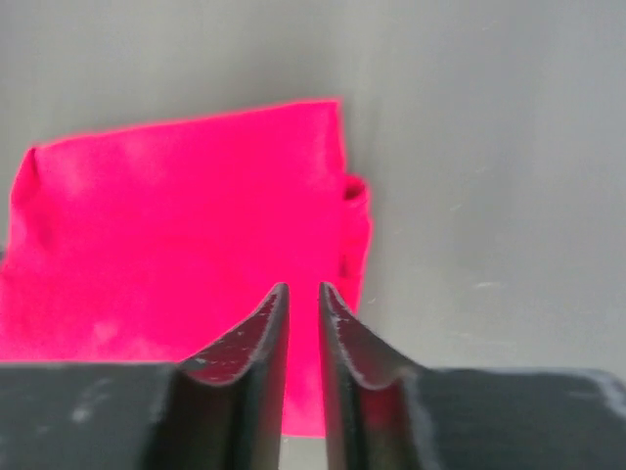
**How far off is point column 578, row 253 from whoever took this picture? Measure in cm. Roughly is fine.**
Around 23 centimetres.

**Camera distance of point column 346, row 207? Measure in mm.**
Around 232 millimetres.

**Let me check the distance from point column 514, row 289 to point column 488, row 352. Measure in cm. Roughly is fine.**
Around 4 centimetres, point to point.

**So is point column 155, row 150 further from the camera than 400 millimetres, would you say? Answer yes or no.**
No

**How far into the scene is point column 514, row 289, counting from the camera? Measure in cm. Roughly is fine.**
About 23 centimetres from the camera.

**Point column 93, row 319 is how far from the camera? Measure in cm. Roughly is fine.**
26 centimetres or so.

